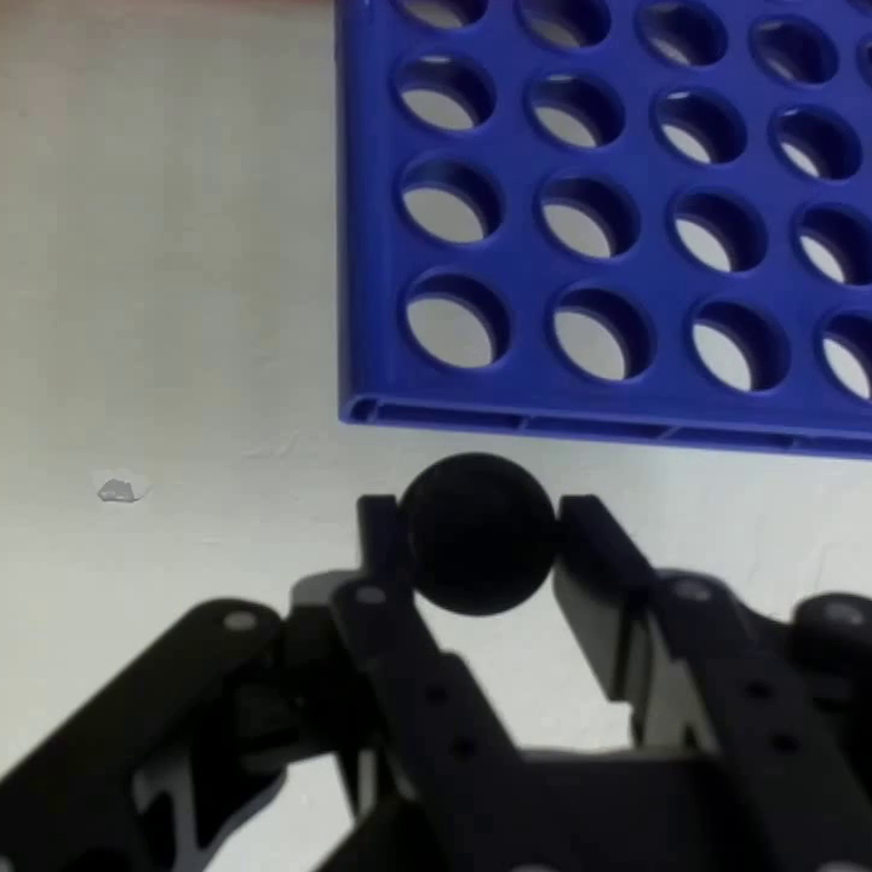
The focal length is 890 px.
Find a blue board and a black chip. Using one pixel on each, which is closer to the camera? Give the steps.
Blue board: at (791, 294), depth ≈ 19.7 cm
Black chip: at (477, 535), depth ≈ 16.5 cm
Depths: 16.5 < 19.7
Answer: black chip
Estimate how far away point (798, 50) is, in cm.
23.5
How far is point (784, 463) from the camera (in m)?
0.36
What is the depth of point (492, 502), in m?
0.17
